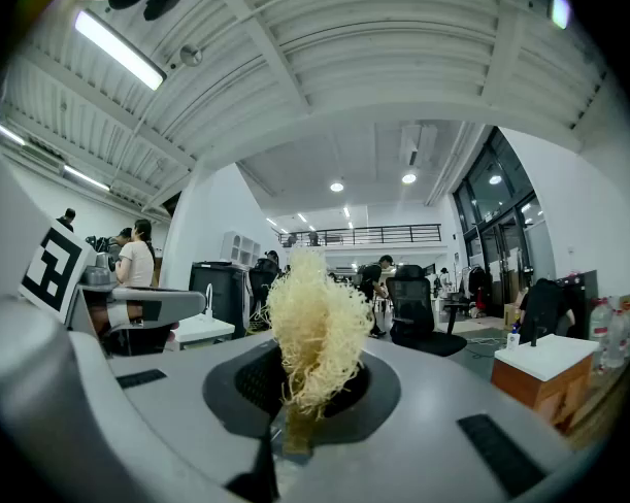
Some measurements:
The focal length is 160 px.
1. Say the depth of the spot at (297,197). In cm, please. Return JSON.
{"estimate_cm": 718.2}
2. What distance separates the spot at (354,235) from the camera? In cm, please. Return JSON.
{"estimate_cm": 631.1}
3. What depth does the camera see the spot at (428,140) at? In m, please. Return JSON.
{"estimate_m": 3.305}
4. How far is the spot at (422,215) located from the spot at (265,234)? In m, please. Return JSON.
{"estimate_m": 5.873}
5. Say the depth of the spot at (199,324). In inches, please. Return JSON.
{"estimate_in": 37.9}
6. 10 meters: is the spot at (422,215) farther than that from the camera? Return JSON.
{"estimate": false}
